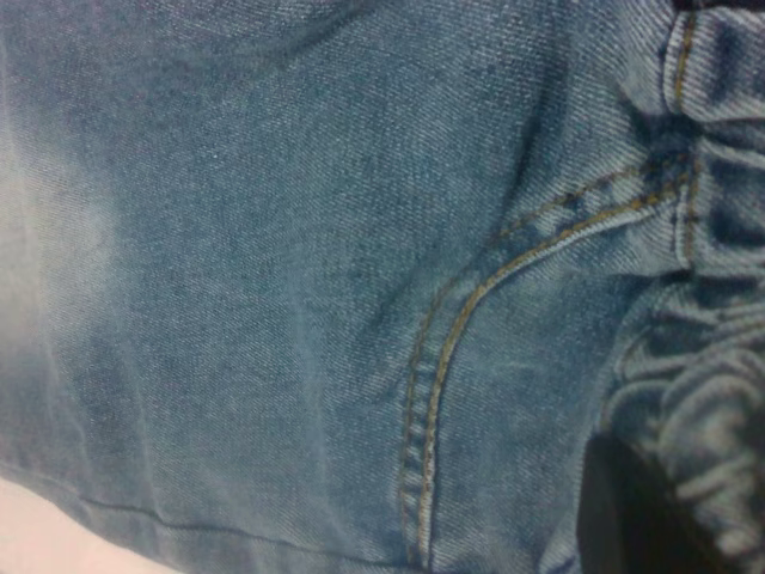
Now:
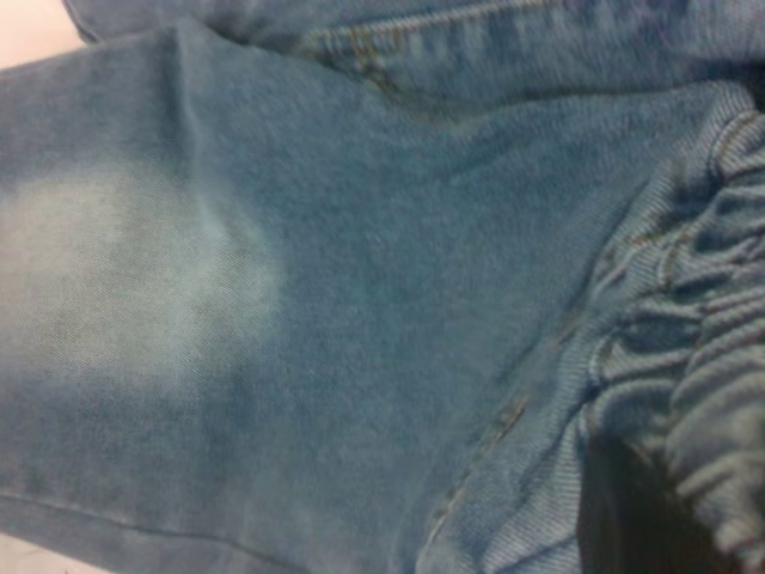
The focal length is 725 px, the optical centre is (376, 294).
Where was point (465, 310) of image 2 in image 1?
[317, 231]
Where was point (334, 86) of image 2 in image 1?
out of view
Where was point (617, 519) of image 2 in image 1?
on the gripper
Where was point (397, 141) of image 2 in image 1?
[216, 26]
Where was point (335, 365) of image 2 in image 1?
[191, 310]
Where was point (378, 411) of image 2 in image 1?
[242, 360]
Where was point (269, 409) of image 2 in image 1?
[129, 367]
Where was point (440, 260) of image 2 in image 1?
[284, 172]
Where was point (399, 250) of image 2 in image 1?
[241, 165]
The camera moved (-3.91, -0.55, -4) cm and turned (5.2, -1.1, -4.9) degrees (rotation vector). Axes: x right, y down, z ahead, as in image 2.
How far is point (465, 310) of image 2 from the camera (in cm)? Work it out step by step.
Match in image 1: (317, 231)
Lens distortion: small
Without the rotation = (317, 231) rotated by (-5.2, 1.1, 4.9) degrees = (334, 293)
Disparity in x = 334 - 465 = -131 px
Pixels from centre = 334 - 376 = -42 px
Depth = (focal length * move right - pixels from centre * move ahead) / disparity = (725 * (-3.91) - (-42) * (-4)) / (-131) = (-2834.75 - 168) / (-131) = -3002.75 / (-131) = 22.9 cm
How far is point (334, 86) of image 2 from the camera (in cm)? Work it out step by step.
Match in image 1: out of view, so can't triangulate
Estimated depth ~ 24.5 cm
